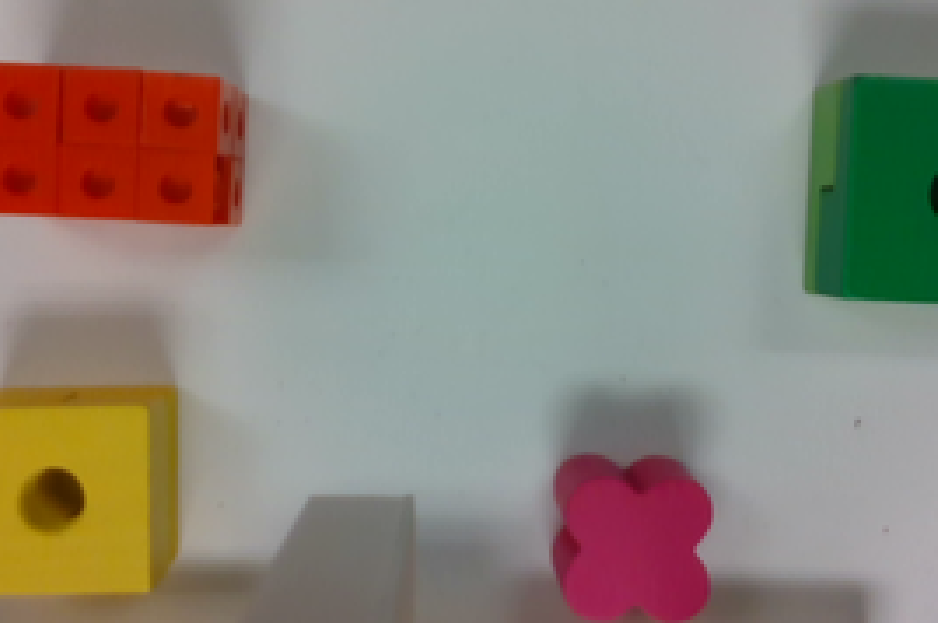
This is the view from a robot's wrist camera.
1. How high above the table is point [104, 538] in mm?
~29 mm
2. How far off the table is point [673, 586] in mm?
~27 mm
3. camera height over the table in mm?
~311 mm
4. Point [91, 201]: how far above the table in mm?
~37 mm
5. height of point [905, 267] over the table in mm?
~28 mm
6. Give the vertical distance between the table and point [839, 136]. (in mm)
~20 mm
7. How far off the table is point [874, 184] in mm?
~28 mm
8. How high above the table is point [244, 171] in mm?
~0 mm
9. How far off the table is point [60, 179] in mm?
~36 mm
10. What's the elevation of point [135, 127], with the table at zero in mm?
~36 mm
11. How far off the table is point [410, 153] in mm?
~0 mm
